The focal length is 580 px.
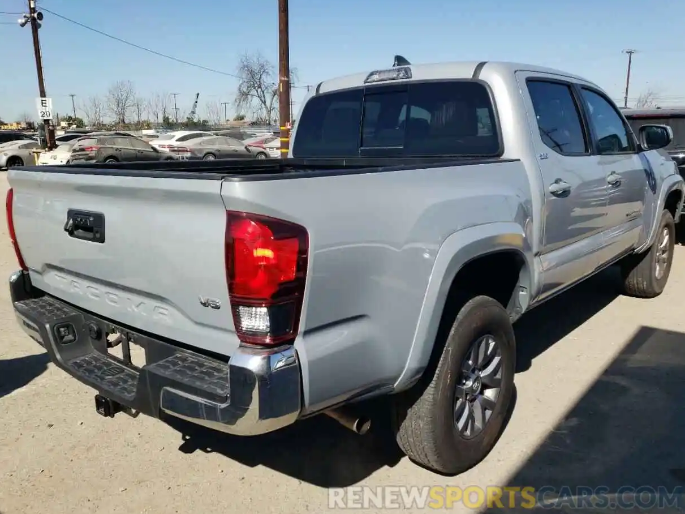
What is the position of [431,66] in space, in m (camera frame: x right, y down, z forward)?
(0.57, -1.21, 3.73)

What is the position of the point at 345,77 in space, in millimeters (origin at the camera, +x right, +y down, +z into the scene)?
(24, -1304, 4254)

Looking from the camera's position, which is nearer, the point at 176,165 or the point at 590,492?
the point at 590,492

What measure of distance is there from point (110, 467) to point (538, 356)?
308 cm

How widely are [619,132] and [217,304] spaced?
388cm

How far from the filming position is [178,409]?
212 cm

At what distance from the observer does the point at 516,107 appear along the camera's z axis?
3340 mm

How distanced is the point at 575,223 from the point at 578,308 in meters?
2.20

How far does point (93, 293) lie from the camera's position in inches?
102

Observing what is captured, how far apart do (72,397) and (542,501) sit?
115 inches

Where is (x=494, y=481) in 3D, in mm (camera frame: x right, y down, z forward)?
(759, 1120, 2921)

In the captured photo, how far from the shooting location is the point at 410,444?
278 centimetres

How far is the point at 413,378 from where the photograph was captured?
2.48m

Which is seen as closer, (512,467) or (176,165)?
(512,467)

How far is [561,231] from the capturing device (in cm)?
360

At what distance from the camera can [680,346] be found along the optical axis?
4626mm

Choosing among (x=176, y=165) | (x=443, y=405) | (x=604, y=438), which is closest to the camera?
(x=443, y=405)

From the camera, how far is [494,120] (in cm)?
339

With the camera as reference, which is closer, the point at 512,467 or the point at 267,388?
the point at 267,388

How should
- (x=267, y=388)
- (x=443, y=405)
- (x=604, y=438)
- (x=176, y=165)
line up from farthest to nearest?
1. (x=176, y=165)
2. (x=604, y=438)
3. (x=443, y=405)
4. (x=267, y=388)

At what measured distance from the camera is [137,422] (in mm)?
3521

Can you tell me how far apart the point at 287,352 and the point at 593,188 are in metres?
2.79

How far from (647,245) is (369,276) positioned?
4090 mm
